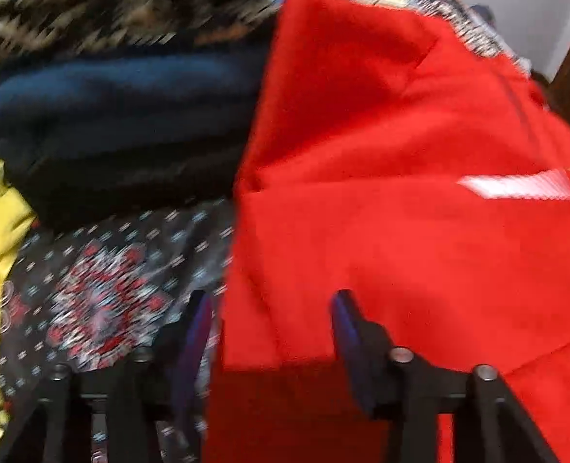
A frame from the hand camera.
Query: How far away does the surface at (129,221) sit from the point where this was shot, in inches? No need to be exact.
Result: It's 8 in away.
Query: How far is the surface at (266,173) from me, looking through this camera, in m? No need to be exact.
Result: The depth is 0.17 m.
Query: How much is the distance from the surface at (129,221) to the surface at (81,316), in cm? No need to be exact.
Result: I get 8 cm.
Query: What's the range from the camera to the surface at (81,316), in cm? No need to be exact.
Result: Roughly 16 cm from the viewpoint.
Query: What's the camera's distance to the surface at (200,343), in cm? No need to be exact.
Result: The surface at (200,343) sits about 10 cm away.
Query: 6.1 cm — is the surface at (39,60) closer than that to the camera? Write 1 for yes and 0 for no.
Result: 0
